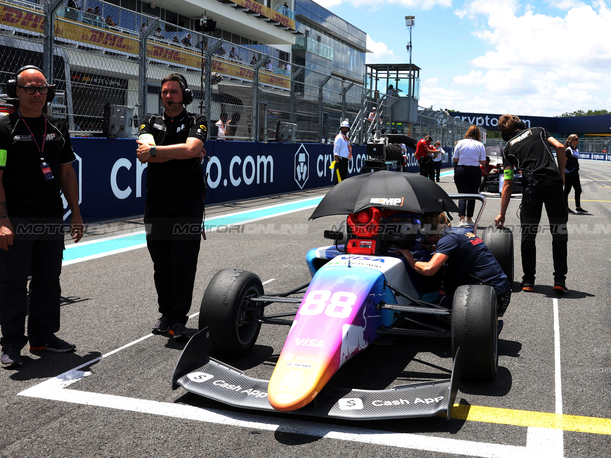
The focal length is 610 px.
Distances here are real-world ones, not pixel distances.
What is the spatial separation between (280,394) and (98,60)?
27.7ft

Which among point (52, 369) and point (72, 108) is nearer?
point (52, 369)

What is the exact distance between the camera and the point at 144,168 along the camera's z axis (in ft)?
35.8

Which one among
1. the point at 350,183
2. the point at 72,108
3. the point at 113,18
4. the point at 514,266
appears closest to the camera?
the point at 350,183

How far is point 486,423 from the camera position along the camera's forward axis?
125 inches

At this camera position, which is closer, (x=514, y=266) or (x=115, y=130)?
(x=514, y=266)

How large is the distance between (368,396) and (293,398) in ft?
1.49

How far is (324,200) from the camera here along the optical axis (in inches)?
191

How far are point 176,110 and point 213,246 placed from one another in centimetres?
415

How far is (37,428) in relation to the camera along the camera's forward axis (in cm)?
310

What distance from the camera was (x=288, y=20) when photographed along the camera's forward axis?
151 feet

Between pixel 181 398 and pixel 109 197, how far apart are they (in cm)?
734

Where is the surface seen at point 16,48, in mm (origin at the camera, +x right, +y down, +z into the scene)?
(-3975, -2487, 8529)

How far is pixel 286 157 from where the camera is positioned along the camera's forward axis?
54.6ft

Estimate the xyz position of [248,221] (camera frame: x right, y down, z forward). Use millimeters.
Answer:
(-1030, -141, 11127)

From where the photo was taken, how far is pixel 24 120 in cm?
403

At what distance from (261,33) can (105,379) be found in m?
42.2

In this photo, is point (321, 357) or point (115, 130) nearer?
point (321, 357)

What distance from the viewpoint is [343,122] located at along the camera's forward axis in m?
14.5

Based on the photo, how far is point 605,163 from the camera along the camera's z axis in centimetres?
5559

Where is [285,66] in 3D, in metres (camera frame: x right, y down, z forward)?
(-0.53, -4.36, 16.41)

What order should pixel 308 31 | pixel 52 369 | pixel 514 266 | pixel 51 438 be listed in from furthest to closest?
pixel 308 31 → pixel 514 266 → pixel 52 369 → pixel 51 438

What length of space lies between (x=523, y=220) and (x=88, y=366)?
4418 millimetres
